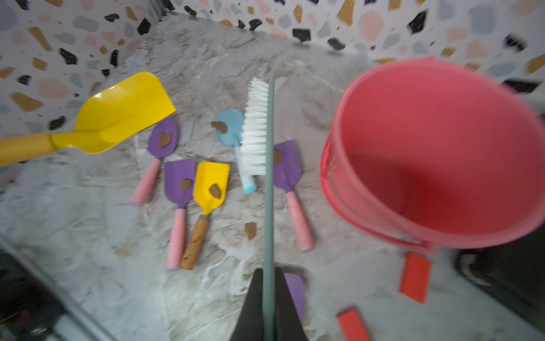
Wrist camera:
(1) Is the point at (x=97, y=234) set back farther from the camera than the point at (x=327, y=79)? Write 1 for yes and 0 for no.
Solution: 0
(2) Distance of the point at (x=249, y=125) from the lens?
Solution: 0.125 m
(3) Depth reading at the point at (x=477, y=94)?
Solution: 0.220 m
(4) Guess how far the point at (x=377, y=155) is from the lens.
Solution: 0.366 m
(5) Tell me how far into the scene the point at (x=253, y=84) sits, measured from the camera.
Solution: 0.142 m
